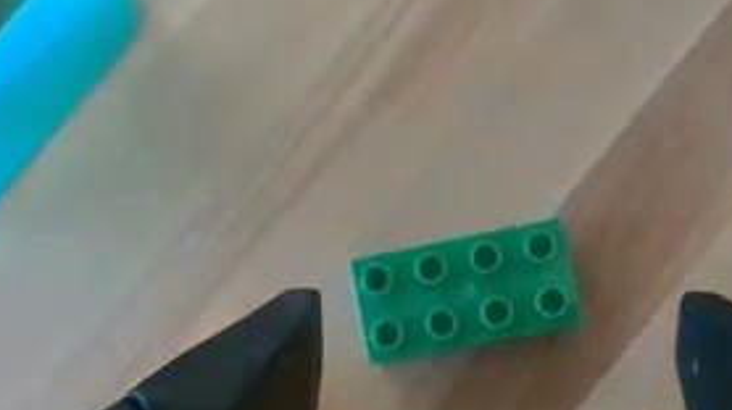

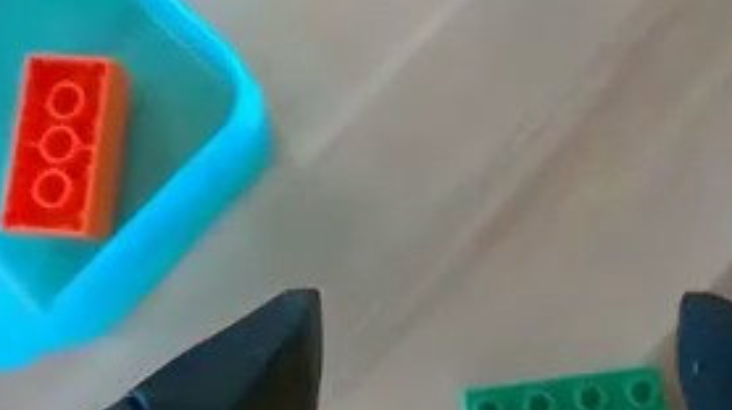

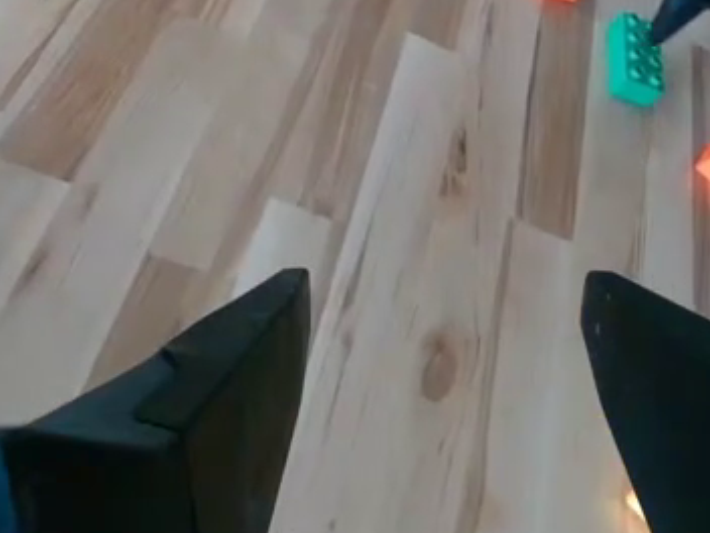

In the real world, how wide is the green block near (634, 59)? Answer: 39 millimetres.
